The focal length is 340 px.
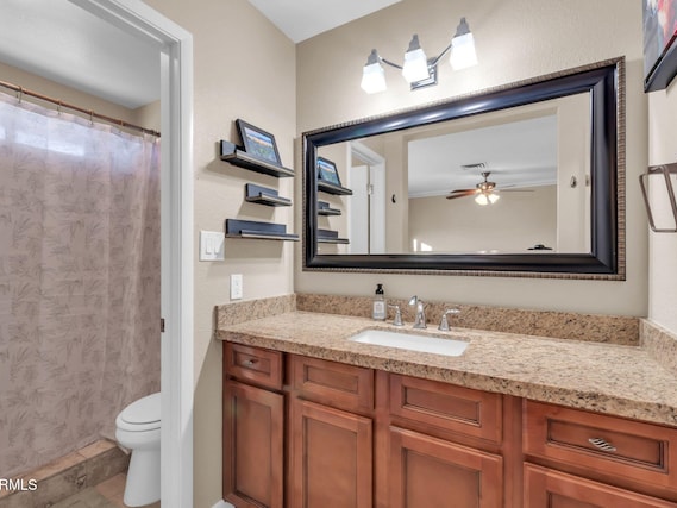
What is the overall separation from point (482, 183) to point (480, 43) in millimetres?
623

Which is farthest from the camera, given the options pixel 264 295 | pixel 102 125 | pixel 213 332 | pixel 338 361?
pixel 102 125

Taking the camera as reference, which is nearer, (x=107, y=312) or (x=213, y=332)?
(x=213, y=332)

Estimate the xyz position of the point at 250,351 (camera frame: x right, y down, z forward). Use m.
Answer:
(-0.38, 0.42, 1.45)

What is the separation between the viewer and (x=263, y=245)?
180 centimetres

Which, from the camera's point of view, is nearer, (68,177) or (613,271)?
(613,271)

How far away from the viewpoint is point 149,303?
232 cm

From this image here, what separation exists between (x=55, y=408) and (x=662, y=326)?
9.35 feet

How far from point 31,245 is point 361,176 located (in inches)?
73.3

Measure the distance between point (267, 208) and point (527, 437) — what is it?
1.48m

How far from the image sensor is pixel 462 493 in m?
1.00

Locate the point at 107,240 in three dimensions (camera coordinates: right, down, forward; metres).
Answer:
(-1.49, -0.08, 2.15)

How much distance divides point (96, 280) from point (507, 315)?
7.67 feet

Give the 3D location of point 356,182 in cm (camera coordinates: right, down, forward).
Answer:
(10, -40, 188)

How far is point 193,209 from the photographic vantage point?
4.72 feet

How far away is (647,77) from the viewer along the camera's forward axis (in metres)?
1.06

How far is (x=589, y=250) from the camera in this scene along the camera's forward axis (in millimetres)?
1317

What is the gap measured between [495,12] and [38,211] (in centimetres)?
254

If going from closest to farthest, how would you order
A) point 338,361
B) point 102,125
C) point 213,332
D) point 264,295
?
1. point 338,361
2. point 213,332
3. point 264,295
4. point 102,125

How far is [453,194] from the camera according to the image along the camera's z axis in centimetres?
154

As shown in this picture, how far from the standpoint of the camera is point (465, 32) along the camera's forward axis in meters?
1.45

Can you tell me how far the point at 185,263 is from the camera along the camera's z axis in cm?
139
